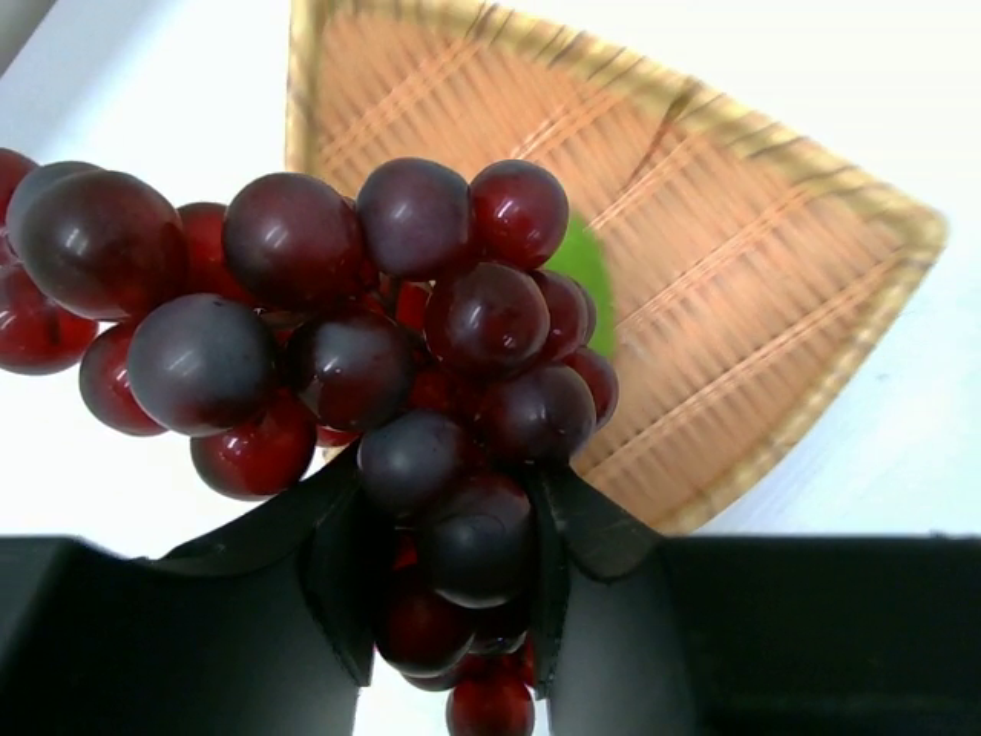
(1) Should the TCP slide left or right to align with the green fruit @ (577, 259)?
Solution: Right.
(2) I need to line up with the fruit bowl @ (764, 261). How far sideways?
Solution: 10.8 centimeters to the right.
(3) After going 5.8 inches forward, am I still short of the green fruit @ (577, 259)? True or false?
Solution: False.
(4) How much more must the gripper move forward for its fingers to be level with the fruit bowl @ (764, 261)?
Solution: 8.8 centimeters.
